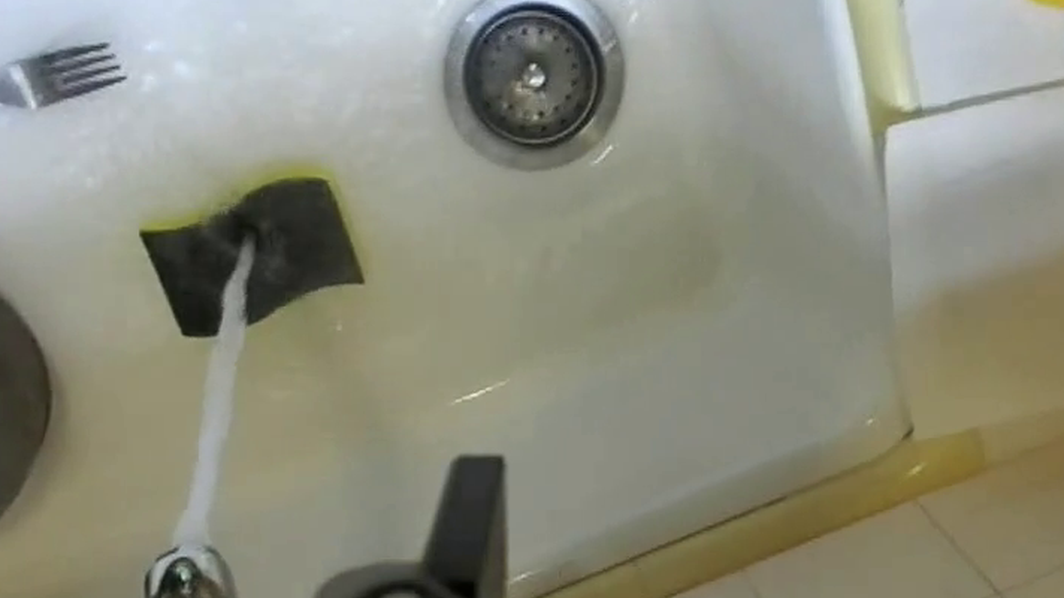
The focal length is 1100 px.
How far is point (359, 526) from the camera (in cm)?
70.8
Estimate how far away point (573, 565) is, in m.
0.65
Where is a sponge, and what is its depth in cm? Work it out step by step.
Pixel: (286, 216)
Edges: (163, 289), (343, 222)
Size in the image = √((343 − 163)² + (289 − 222)²) = 192 px
True size ≈ 11.6 cm
Distance from the camera = focal length × true size ÷ size in the image = 1100 × 11.6 ÷ 192 = 66.5 cm
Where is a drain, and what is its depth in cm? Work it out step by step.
Pixel: (538, 47)
Edges: (446, 76), (620, 76)
Size in the image = 620 − 446 = 174 px
True size ≈ 10.9 cm
Distance from the camera = focal length × true size ÷ size in the image = 1100 × 10.9 ÷ 174 = 68.9 cm
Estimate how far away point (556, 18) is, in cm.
66.2
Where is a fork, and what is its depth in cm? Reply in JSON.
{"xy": [53, 76], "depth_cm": 61.1}
